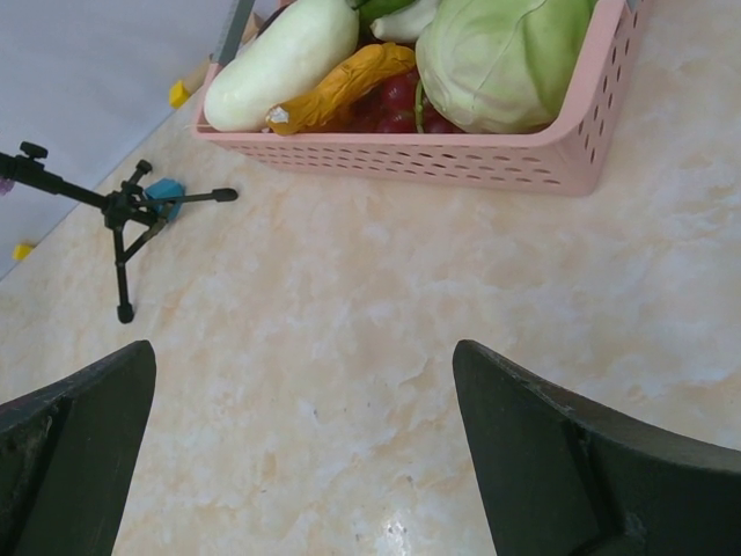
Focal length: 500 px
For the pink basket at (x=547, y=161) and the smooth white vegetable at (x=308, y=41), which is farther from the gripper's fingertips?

The smooth white vegetable

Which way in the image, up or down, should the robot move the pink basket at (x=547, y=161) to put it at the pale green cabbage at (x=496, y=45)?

Up

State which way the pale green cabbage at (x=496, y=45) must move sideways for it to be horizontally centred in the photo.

Left

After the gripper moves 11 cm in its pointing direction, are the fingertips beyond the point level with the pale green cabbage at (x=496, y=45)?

No

